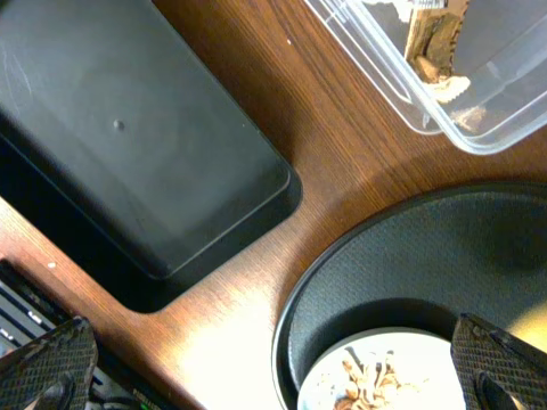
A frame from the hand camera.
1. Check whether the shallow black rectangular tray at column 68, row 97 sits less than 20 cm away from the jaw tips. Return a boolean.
False
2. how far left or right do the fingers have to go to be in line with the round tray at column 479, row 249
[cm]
Right: 17.8 cm.
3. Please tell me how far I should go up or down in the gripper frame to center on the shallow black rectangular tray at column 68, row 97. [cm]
Up: 2.1 cm.
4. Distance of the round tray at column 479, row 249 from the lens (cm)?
32.1 cm.
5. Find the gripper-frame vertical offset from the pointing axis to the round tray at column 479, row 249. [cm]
Down: 10.4 cm.
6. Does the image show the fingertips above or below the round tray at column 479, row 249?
Below.
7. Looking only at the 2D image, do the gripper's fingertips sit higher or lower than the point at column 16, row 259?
Lower.
